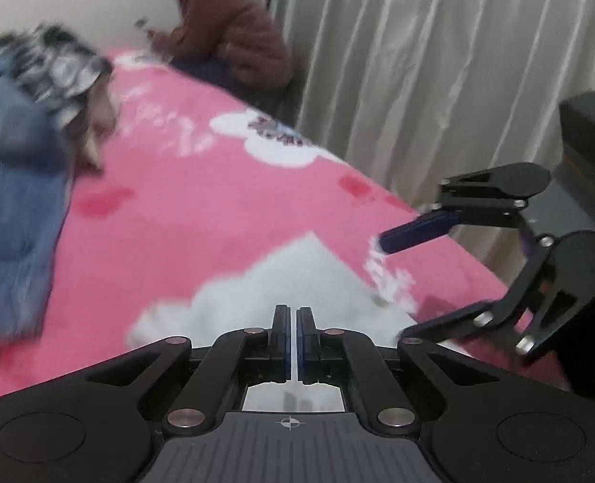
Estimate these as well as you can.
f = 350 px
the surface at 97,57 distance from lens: 0.390m
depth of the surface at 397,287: 0.311m
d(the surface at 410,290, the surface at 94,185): 0.354m
